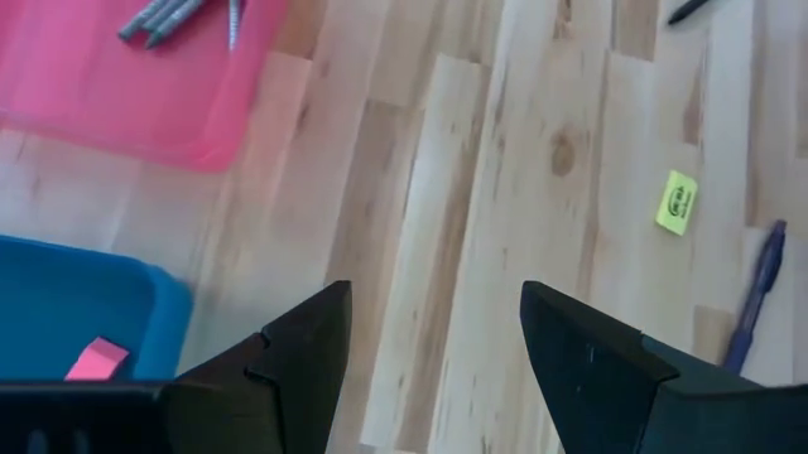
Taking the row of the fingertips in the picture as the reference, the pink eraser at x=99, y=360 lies below it.
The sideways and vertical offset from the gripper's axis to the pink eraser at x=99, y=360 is 19 cm to the left and 10 cm down.
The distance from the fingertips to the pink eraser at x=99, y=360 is 24 cm.
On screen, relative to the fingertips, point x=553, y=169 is higher.
